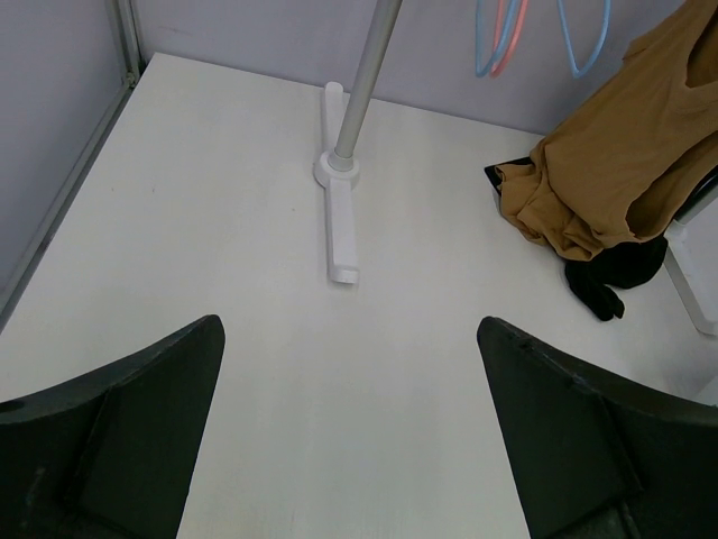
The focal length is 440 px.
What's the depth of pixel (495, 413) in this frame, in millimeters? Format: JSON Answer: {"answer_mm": 464}
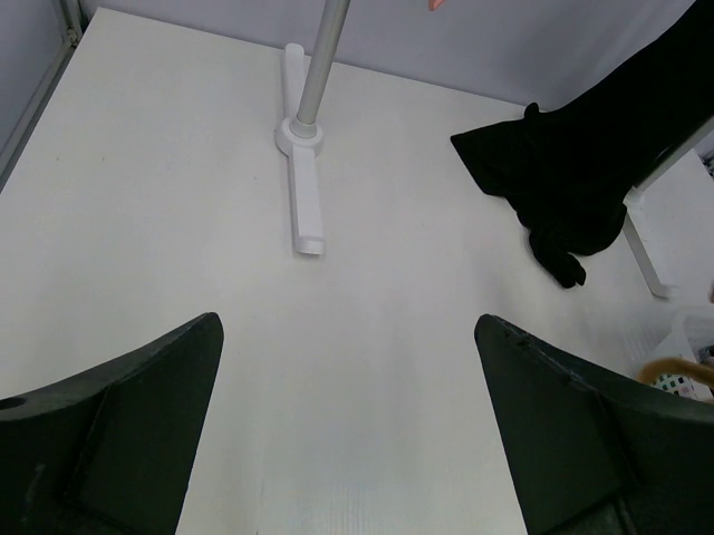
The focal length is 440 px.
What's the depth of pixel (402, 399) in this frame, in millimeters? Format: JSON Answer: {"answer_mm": 442}
